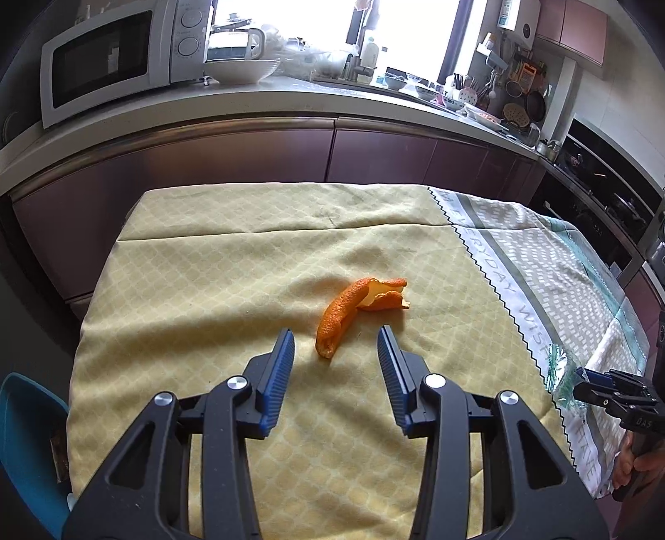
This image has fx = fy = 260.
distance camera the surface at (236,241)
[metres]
0.201 m
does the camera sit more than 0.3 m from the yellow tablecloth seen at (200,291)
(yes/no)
no
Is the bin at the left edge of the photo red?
No, it is blue.
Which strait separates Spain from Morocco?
The Strait of Gibraltar separates Spain from Morocco.
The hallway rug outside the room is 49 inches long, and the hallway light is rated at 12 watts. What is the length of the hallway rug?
49 inches.
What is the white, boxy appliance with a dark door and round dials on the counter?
A microwave oven.
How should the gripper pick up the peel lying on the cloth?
It should close its jaws gently around the middle of the peel so as not to tear it.
